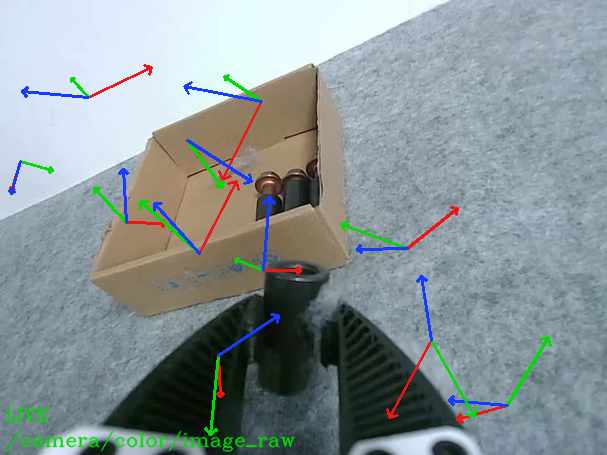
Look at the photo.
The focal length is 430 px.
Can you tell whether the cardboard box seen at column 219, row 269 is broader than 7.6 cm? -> yes
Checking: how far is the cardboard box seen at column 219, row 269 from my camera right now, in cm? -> ~24.2 cm
